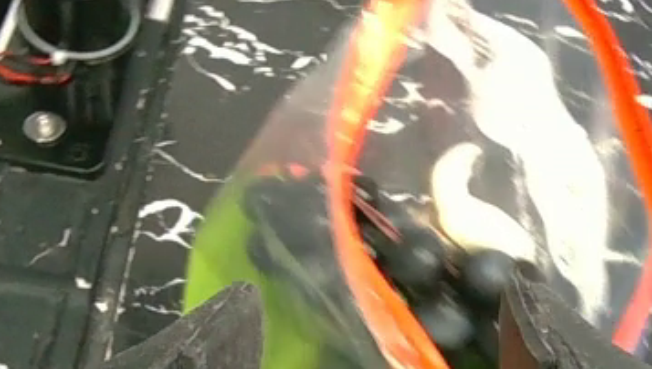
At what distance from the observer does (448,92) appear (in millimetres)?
258

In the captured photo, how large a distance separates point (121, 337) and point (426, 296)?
22.0 centimetres

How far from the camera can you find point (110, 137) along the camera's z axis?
0.464 metres

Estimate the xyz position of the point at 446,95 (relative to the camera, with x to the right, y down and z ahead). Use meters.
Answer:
(0.040, -0.029, 0.258)

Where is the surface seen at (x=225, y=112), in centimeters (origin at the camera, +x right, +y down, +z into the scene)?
(-5.9, -4.4, 49.6)

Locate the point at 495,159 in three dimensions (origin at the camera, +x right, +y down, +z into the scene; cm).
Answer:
(5.5, -0.8, 25.0)

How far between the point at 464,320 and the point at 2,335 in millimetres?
258

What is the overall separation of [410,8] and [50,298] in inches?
10.42

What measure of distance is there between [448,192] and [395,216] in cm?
1.9

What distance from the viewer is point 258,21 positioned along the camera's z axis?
54.3 cm

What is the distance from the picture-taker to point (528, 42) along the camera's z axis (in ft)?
0.832

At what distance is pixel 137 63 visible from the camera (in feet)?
1.647

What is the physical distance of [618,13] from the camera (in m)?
0.632

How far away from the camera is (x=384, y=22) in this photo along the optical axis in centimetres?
22.7

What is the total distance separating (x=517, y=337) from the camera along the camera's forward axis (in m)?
0.127

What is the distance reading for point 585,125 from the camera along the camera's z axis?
9.61 inches

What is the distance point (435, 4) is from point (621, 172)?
0.081 m

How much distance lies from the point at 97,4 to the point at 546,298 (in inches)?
14.56
